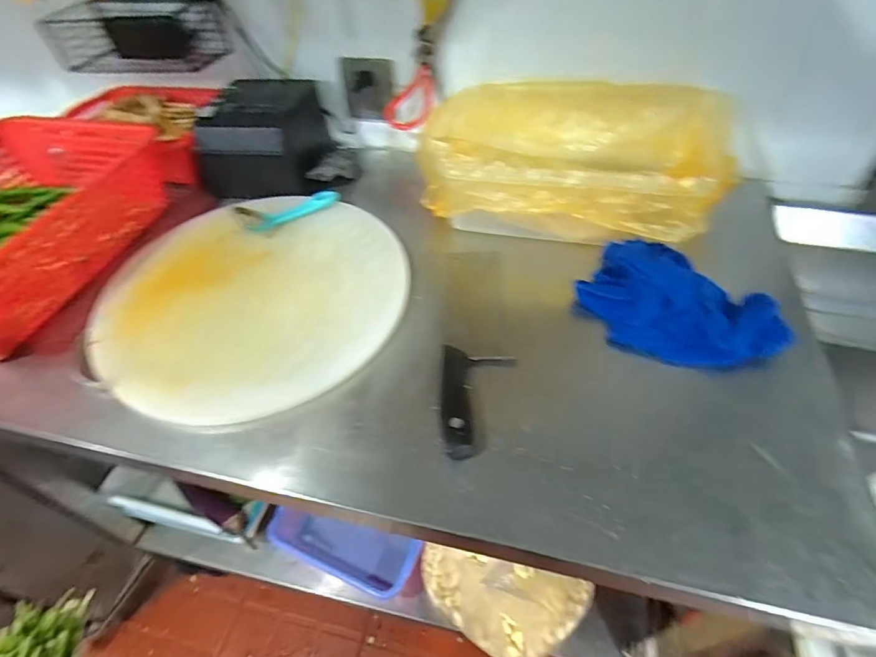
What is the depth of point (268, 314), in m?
0.559
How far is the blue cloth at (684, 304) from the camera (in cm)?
52.1
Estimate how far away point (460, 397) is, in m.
0.508
